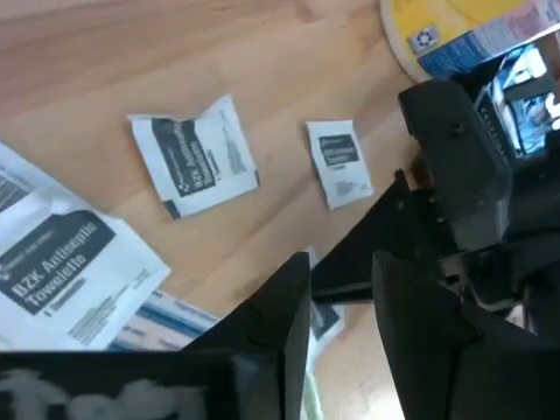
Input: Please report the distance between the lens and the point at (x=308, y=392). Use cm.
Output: 20
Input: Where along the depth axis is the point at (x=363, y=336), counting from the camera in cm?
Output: 23
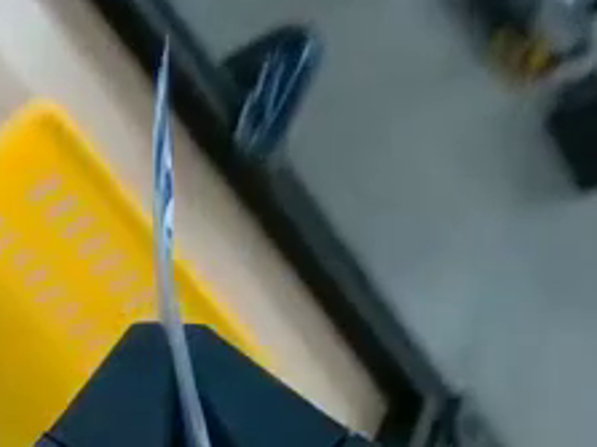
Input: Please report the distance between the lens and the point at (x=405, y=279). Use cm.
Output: 201
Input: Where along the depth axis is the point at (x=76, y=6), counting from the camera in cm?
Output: 32
